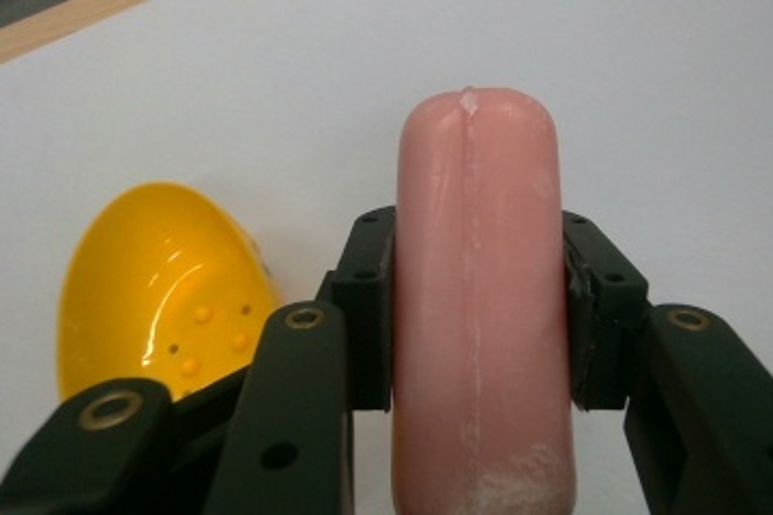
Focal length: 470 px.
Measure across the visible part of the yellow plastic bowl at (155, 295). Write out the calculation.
Real size ≈ 7.2 cm
Edges: (61, 291), (278, 291)
Size in pixels = 278 − 61 = 217 px
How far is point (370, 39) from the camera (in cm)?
27.4
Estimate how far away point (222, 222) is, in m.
0.18
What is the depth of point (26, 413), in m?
0.20
